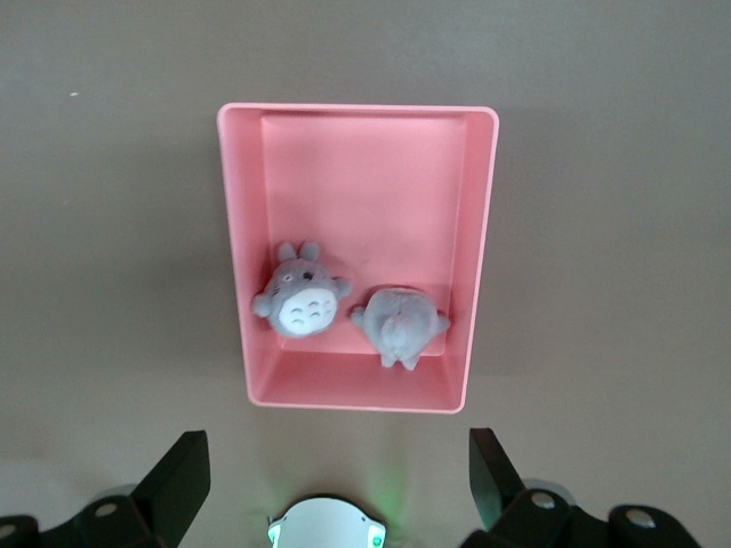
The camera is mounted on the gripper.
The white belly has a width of 6.5 centimeters.
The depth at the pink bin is 47.9 centimeters.
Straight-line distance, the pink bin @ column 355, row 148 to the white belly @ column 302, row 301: 17.6 centimeters.
